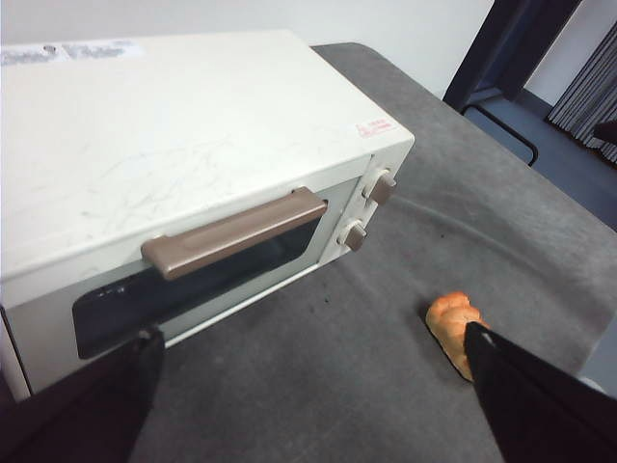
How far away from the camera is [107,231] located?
0.24 metres

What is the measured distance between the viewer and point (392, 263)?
59.9 centimetres

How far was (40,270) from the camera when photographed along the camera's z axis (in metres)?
0.22

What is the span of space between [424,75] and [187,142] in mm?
1362

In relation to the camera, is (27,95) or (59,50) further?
(59,50)

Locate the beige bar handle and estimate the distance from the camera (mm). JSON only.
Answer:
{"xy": [234, 232], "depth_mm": 285}

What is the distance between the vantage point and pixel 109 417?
0.09 metres

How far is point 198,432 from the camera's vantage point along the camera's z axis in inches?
14.96

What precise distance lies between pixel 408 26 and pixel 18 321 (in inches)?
49.01

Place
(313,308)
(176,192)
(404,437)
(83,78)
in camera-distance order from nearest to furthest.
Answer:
1. (176,192)
2. (83,78)
3. (404,437)
4. (313,308)

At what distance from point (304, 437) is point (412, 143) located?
29.5 centimetres

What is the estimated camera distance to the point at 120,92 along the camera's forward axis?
326 millimetres

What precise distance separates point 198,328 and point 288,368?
101 millimetres

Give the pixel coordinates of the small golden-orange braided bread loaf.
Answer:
[454, 324]

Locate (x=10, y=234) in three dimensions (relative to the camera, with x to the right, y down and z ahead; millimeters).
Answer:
(-154, 1, 222)

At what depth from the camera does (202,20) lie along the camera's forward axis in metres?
0.77

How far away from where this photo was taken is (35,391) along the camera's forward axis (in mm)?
305

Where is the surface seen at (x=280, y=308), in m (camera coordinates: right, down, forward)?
(-0.040, 0.086, 0.492)

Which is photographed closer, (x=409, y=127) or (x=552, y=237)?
(x=552, y=237)
